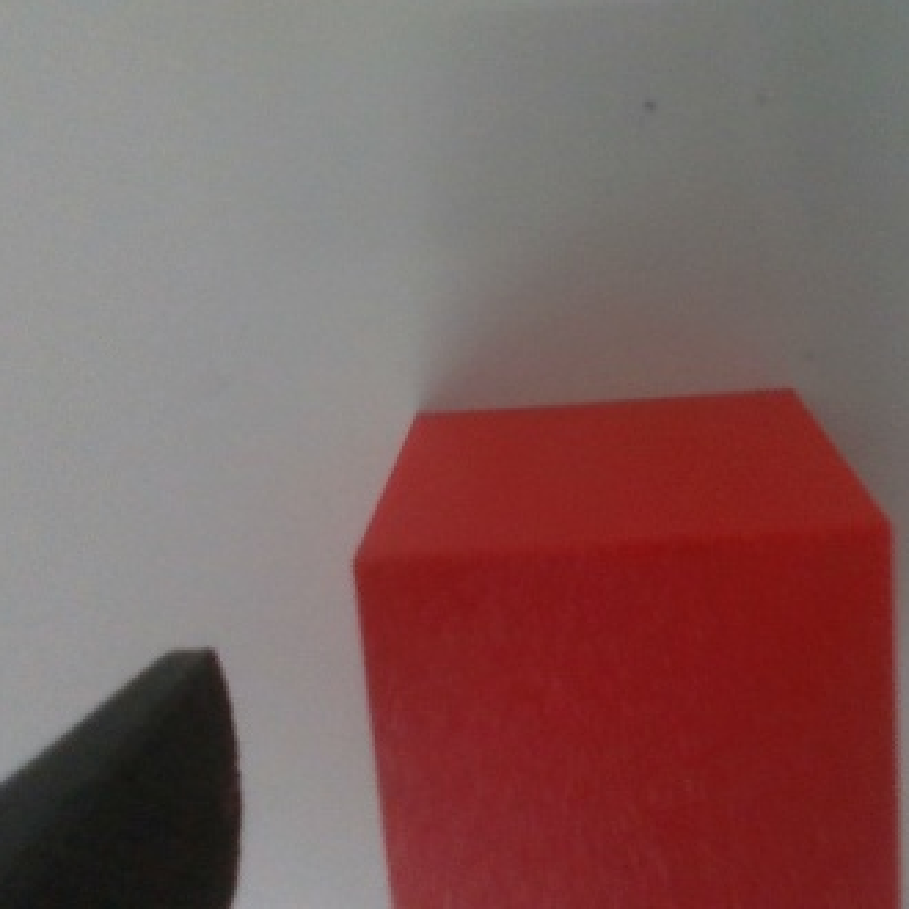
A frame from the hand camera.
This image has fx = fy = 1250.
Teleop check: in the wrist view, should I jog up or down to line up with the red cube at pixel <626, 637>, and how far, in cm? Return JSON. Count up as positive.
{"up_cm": 1.4}
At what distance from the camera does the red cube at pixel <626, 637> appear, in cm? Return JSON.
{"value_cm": 11.0}
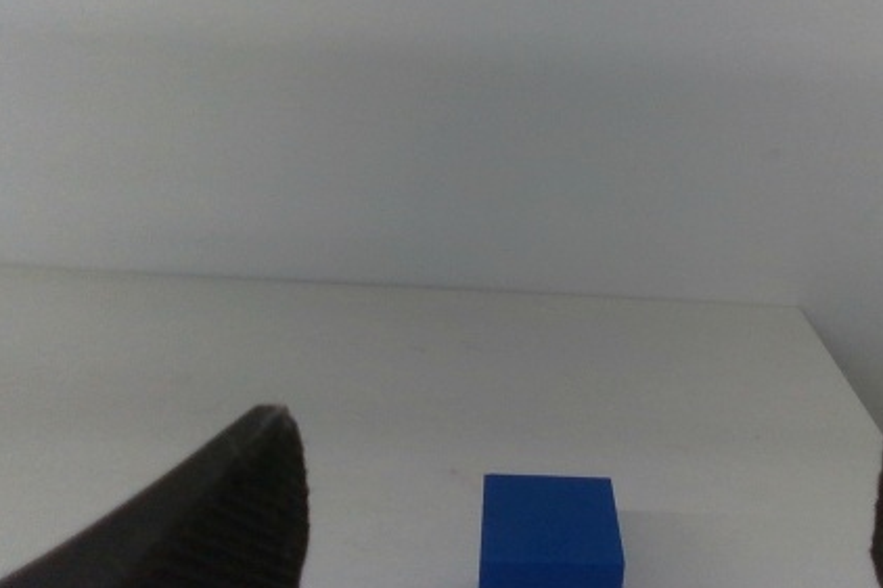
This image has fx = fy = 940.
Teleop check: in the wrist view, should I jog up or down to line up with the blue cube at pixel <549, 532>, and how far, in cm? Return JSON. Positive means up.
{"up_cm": -15.3}
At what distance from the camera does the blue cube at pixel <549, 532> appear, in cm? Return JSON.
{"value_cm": 34.0}
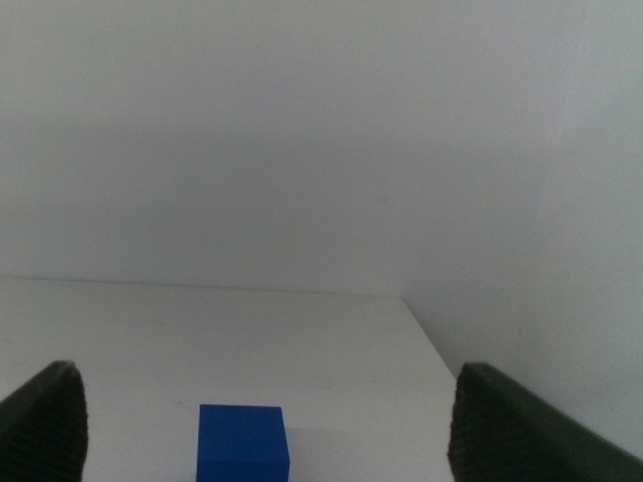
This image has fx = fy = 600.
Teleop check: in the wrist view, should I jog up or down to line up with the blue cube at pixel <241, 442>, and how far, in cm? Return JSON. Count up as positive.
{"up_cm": -15.2}
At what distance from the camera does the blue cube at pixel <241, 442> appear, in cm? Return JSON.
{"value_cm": 33.9}
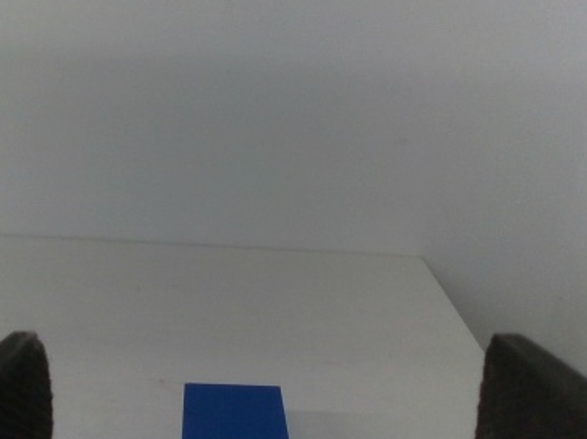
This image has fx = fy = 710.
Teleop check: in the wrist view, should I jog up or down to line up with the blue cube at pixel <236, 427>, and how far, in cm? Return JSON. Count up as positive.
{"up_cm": -15.3}
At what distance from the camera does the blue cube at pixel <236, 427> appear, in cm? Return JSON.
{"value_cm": 33.9}
